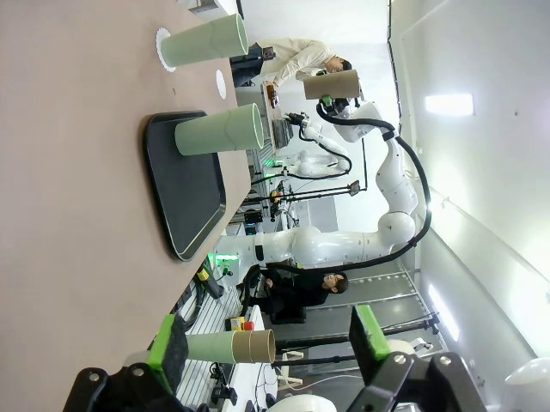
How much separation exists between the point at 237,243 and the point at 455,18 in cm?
291.8

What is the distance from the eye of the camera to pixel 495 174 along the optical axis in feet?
7.343

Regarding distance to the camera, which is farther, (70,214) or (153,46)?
(153,46)

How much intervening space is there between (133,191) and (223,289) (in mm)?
676

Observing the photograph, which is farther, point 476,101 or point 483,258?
point 483,258

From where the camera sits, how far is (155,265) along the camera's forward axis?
450 millimetres

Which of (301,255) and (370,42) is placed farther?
(370,42)

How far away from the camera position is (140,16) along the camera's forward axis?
441mm

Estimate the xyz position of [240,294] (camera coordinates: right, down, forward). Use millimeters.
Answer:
(-145, 382, 1349)

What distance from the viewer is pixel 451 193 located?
3.090 metres

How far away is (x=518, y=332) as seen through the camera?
6.363ft

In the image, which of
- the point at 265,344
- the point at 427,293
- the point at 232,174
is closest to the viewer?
the point at 265,344

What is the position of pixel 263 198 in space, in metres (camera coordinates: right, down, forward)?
(-0.075, -0.084, 2.499)

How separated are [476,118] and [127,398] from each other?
10.237ft

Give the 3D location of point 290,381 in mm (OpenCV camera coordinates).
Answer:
(163, 1542, 2494)

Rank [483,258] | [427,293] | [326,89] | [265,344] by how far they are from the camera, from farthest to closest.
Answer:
[427,293] > [483,258] > [326,89] > [265,344]

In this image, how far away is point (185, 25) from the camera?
65.0 centimetres

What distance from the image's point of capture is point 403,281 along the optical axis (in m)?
4.189

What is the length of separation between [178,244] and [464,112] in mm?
2942

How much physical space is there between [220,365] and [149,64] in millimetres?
925

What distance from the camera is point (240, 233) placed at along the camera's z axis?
250.1cm

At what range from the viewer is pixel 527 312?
72.08 inches

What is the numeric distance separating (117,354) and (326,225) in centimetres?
235.4
